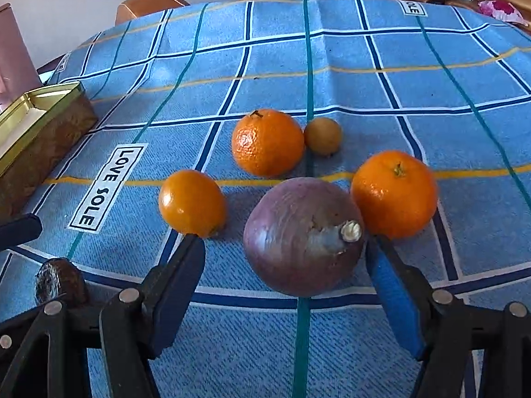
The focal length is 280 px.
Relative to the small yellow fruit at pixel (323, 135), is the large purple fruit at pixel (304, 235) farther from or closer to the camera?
Closer.
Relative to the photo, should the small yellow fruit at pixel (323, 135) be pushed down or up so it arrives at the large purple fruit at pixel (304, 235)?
Down.
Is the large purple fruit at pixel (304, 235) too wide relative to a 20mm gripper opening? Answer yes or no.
Yes.
